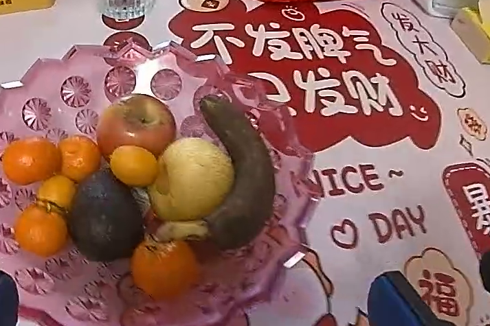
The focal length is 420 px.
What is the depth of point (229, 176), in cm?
31.4
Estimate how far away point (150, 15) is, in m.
0.533
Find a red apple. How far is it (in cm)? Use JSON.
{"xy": [139, 119], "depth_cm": 33.9}
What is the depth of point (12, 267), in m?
0.267
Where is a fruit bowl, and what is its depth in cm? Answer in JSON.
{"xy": [93, 305], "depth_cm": 26.6}
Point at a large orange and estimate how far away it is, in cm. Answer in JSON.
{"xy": [165, 268], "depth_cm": 27.1}
